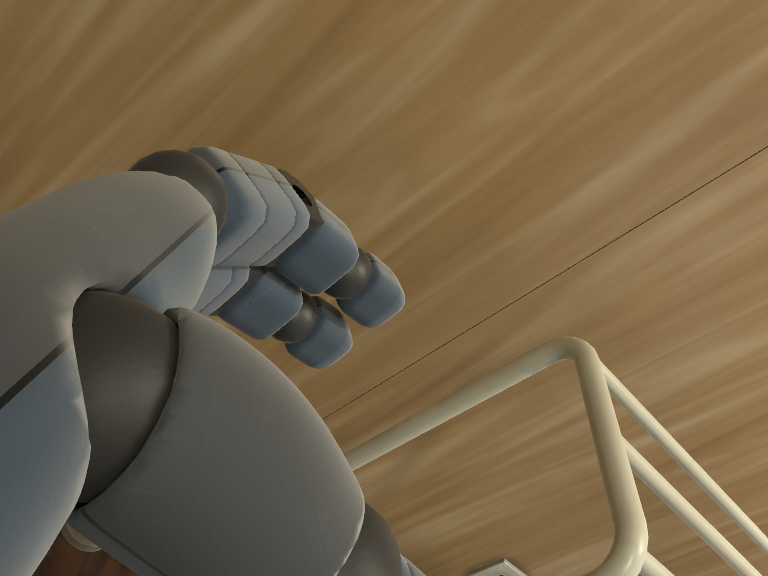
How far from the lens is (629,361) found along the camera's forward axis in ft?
2.84

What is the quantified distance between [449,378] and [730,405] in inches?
14.84

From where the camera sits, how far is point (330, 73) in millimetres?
664

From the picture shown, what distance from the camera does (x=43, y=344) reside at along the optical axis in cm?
6.1

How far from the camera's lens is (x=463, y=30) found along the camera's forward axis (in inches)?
24.87

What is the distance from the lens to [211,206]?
0.11 meters

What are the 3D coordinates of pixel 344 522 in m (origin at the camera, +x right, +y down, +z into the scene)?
(-0.005, 0.029, 0.082)

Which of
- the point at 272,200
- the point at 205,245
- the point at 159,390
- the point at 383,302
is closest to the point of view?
the point at 159,390

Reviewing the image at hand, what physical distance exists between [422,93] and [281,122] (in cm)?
14.9

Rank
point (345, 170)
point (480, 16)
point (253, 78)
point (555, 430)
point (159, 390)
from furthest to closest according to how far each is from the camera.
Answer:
point (555, 430) → point (345, 170) → point (253, 78) → point (480, 16) → point (159, 390)

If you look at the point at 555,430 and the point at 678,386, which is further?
the point at 555,430

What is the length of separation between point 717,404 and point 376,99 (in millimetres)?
612

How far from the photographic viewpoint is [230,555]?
0.07 meters

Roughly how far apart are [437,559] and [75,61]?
93.8 cm

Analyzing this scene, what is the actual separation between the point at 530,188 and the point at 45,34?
0.51 meters

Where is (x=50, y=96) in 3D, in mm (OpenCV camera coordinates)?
(-345, -198, 696)

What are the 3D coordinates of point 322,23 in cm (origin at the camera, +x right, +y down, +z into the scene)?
(-5.8, -25.0, 63.6)

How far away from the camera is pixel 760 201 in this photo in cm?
71.8

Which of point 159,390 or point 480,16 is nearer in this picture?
point 159,390

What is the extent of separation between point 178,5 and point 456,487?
0.77 meters

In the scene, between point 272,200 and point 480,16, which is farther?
point 480,16

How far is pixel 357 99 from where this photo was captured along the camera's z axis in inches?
26.70

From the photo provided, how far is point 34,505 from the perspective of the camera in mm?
56
